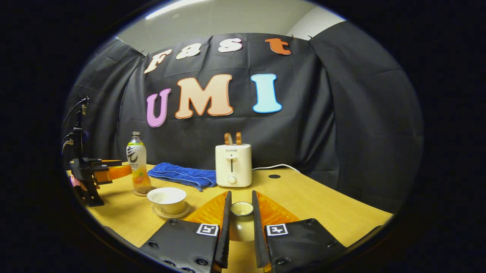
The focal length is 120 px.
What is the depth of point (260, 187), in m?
0.416
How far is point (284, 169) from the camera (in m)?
0.658
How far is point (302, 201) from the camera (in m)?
0.262
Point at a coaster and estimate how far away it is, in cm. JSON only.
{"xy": [156, 211], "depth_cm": 17.6}
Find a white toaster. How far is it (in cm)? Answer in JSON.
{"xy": [233, 154], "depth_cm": 40.9}
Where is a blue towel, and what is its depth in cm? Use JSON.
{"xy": [199, 178], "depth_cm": 43.7}
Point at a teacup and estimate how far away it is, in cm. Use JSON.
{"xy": [166, 197], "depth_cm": 21.4}
